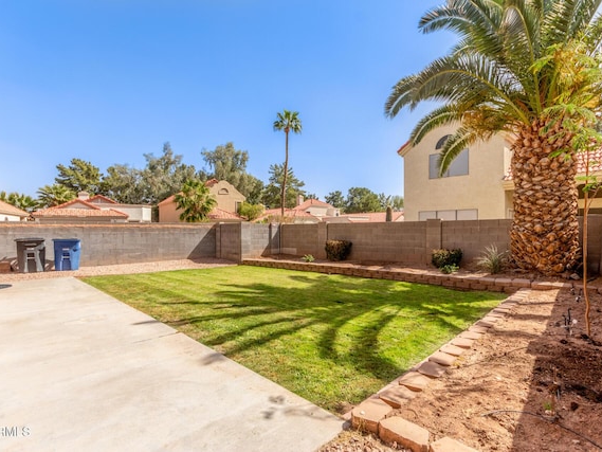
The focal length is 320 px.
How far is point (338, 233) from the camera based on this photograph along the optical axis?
44.3 feet

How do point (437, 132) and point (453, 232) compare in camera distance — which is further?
point (437, 132)

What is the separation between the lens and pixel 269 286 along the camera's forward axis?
8.49 m

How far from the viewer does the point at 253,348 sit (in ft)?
13.1

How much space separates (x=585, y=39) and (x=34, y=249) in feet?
54.6

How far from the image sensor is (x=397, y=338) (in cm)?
437

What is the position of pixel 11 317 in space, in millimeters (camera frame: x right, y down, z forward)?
(-5082, 1594, 5504)

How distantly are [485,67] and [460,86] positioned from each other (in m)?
0.62

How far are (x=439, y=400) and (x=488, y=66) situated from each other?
8.24m

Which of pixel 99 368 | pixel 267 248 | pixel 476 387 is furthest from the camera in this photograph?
pixel 267 248

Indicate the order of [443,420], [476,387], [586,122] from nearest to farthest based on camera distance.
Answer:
[443,420] → [476,387] → [586,122]

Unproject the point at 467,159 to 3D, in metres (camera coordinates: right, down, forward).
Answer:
(8.06, -3.24, 15.80)

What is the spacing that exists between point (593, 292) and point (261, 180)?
46.3 meters

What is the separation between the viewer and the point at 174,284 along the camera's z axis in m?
8.88

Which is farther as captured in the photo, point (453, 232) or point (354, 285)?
point (453, 232)

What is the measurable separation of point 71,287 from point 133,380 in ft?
22.4

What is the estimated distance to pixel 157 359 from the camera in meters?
3.73

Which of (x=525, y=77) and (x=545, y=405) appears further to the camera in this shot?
(x=525, y=77)

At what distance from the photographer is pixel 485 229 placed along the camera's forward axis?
9973mm

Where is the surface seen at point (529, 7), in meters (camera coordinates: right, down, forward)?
(4.98, -4.76, 7.11)

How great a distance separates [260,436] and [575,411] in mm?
2354

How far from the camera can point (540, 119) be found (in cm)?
785

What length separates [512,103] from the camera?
808cm
